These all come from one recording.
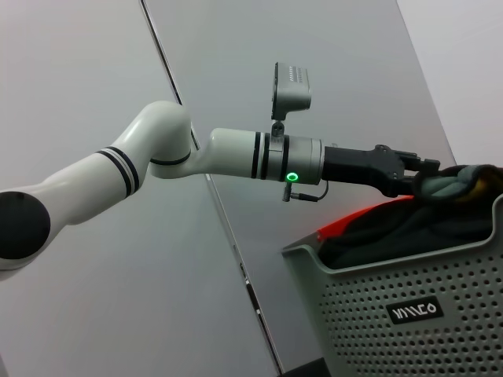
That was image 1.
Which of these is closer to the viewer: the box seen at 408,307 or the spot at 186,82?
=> the box seen at 408,307
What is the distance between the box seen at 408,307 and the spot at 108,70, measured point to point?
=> 0.541 m
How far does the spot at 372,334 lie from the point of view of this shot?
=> 0.572 m
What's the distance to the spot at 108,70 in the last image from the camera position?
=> 0.730 m
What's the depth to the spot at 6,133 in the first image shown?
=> 0.703 m
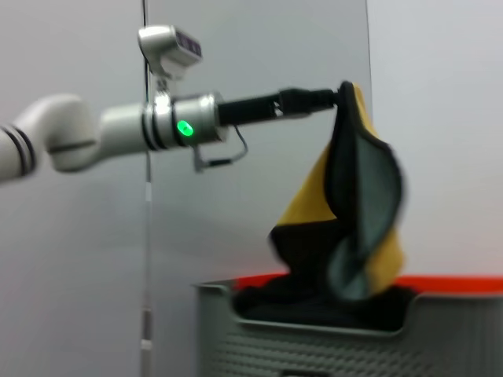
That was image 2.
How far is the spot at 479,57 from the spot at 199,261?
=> 0.506 m
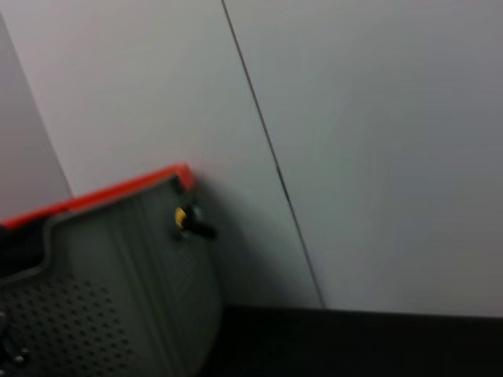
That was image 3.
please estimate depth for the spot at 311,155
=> 0.567 m
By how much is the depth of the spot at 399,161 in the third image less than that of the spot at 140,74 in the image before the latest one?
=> 0.231 m
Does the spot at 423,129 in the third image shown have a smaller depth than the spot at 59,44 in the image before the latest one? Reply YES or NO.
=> YES
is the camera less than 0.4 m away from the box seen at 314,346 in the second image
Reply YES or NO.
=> NO
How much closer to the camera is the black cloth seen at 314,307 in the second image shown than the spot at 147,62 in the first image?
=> 0.184 m
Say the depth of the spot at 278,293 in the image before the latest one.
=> 0.604 m
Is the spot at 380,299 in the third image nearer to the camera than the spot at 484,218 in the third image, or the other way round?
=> the spot at 484,218 in the third image
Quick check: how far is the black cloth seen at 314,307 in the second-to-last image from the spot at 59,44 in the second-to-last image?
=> 0.525 m
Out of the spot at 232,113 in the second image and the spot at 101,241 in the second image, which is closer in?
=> the spot at 232,113 in the second image
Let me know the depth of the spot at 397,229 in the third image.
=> 0.546 m
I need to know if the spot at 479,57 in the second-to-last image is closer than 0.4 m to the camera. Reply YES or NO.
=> NO
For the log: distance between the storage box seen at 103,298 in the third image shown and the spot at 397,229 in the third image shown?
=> 0.335 m
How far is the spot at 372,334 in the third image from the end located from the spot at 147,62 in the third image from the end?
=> 0.509 m
